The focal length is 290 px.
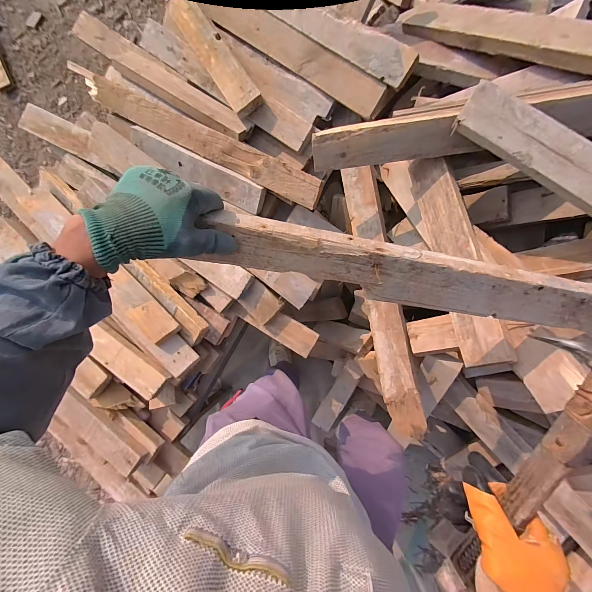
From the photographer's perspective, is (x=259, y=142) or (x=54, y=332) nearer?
(x=54, y=332)

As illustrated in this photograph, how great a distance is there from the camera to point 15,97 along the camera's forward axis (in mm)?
1395

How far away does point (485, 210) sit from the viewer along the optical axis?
0.73 meters

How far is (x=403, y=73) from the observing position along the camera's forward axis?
677 millimetres

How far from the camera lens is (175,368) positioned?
790 millimetres

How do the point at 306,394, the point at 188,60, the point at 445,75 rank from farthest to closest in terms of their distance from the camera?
the point at 306,394 → the point at 188,60 → the point at 445,75

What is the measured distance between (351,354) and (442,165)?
64.1 cm

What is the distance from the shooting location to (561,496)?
2.245 ft

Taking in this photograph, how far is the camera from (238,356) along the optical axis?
132.4cm

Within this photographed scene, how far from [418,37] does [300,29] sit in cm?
29.8

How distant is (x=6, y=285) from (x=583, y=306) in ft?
2.40

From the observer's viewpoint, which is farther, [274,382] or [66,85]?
[66,85]

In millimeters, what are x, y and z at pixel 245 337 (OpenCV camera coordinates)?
(-232, 192, 1325)

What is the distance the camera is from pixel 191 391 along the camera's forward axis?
92.3 centimetres

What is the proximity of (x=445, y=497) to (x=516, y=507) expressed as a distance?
0.241 ft

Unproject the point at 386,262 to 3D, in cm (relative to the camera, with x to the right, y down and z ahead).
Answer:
(12.3, -4.6, 39.1)

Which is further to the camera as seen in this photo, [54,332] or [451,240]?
[451,240]

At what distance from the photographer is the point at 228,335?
3.045 ft

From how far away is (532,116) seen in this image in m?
0.51

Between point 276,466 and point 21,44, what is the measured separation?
2118 millimetres

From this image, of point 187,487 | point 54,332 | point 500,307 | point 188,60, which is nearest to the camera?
point 54,332

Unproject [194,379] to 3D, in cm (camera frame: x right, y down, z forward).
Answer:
(-31.8, 26.3, 91.3)

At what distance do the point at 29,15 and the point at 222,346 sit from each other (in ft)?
6.08
